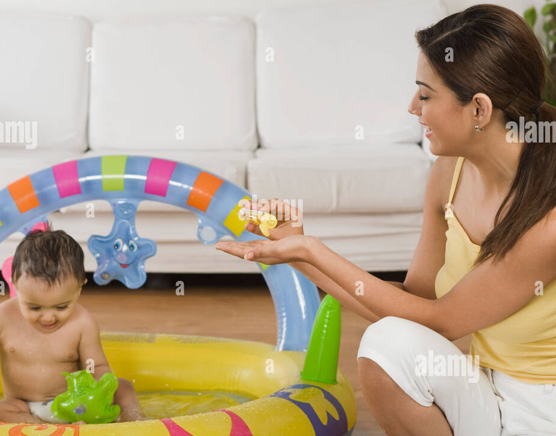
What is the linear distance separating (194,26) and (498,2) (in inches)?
52.3

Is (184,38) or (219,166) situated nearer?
(219,166)

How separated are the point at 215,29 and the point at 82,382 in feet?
6.97

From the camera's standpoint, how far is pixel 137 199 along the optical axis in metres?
2.02

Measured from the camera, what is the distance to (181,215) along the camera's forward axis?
295 centimetres

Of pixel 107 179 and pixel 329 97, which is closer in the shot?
pixel 107 179

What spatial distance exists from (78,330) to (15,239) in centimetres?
125

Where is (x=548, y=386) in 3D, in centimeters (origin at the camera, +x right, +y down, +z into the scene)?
(40, 25, 130)

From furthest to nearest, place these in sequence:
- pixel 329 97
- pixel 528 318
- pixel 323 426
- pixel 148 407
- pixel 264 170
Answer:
pixel 329 97, pixel 264 170, pixel 148 407, pixel 323 426, pixel 528 318

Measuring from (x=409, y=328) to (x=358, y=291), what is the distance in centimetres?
9

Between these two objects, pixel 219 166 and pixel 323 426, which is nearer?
pixel 323 426

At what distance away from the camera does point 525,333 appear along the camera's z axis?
1.31m

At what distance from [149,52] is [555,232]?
251cm

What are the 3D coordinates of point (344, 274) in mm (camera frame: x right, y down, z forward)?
(99, 84, 1294)

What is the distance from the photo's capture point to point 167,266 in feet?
9.82

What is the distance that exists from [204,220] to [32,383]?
527mm

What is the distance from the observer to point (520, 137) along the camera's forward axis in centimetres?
131

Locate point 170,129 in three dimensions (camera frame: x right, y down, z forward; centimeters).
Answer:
(-42, -35, 341)

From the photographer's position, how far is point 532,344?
133 centimetres

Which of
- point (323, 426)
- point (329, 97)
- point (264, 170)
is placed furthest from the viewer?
point (329, 97)

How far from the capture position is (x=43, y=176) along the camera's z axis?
1.99 metres

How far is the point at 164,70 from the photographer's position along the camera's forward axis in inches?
136

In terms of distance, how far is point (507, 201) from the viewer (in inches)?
51.9
